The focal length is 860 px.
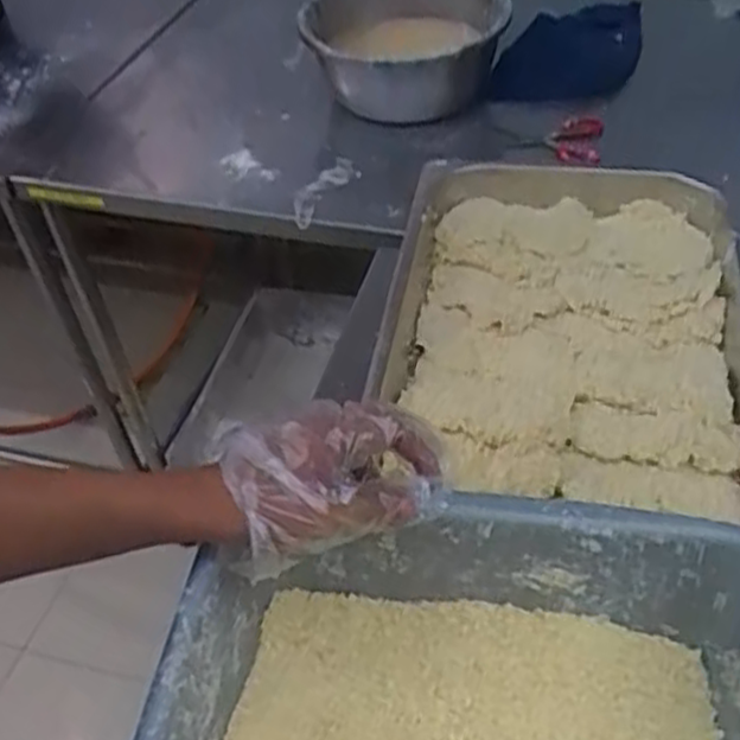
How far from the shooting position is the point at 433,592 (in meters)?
0.563

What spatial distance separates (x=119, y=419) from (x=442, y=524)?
3.793ft

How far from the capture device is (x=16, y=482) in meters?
0.468

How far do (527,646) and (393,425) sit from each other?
0.171 meters

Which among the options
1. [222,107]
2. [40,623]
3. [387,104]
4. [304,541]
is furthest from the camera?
[40,623]

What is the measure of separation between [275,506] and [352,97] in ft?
2.638

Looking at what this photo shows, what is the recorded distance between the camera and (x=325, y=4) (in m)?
1.176

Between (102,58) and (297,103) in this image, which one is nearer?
(297,103)

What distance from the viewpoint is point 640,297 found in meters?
0.815

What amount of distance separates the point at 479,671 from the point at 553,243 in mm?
496

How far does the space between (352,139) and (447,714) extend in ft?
2.692

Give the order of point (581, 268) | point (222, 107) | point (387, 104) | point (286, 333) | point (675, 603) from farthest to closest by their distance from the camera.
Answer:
point (286, 333), point (222, 107), point (387, 104), point (581, 268), point (675, 603)

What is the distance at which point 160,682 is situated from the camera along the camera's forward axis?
450 mm

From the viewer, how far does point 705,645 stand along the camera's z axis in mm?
543

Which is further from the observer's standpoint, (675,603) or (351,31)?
(351,31)

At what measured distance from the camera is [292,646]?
56.4cm

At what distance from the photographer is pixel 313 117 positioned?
3.747 ft

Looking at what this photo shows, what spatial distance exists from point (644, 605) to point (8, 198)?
961 mm

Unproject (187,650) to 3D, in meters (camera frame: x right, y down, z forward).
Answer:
(-0.099, 0.153, 0.467)

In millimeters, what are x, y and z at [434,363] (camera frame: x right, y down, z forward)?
(60, -6, 788)

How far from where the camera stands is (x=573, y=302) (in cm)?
81.6

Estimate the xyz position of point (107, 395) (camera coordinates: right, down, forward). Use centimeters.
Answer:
(-46.2, 4.5, 151.3)

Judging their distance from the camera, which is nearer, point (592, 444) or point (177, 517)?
point (177, 517)
